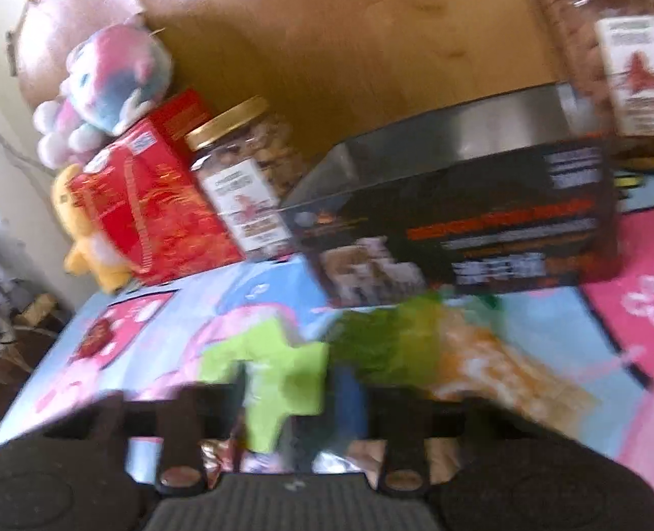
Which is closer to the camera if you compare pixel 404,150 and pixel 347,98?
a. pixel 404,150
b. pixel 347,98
a. pixel 404,150
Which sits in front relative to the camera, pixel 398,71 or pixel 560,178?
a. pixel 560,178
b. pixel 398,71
a. pixel 560,178
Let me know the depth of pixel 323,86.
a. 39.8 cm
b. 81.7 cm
a. 39.8 cm
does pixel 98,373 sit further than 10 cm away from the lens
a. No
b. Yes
b. Yes
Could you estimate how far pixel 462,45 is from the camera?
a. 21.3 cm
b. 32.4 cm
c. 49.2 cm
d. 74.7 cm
b. 32.4 cm
